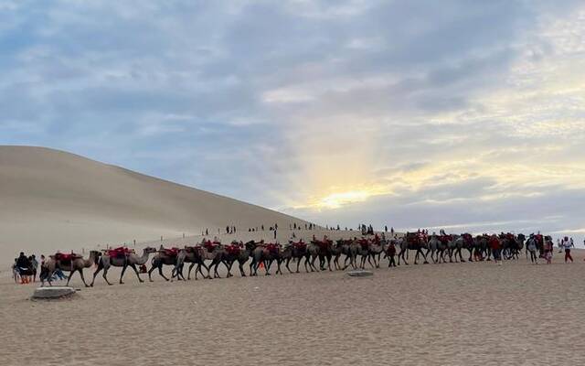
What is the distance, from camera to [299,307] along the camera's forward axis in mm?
20625

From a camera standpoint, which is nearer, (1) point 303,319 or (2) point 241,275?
(1) point 303,319

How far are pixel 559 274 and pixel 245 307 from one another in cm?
1593

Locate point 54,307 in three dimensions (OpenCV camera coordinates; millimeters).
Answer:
(-8048, 4217, 22578)

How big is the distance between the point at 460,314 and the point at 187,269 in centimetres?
2903

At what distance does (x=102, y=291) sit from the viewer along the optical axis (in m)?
28.8

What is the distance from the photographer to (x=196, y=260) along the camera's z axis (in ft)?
115

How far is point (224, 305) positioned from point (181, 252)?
13255mm

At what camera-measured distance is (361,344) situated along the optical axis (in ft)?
44.7

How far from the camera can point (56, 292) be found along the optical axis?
24984 mm

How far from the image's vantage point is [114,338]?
51.5 feet

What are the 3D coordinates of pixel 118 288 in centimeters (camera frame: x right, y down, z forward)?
(-786, 477, 3017)

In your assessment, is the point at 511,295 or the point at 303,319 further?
the point at 511,295

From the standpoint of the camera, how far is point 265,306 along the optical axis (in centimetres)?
2122

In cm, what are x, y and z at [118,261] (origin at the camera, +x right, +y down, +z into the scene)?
(-853, 383, 3272)

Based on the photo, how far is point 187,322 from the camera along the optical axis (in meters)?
18.0

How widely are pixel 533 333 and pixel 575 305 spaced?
531cm

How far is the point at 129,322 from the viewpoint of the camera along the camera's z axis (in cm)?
1842

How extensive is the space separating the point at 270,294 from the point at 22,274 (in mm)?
18808

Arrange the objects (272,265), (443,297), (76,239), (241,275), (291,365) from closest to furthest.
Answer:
(291,365)
(443,297)
(241,275)
(272,265)
(76,239)

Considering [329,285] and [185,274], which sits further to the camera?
[185,274]

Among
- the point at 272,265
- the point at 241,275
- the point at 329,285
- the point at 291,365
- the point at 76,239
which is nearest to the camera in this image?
the point at 291,365

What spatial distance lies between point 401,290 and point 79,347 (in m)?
13.4
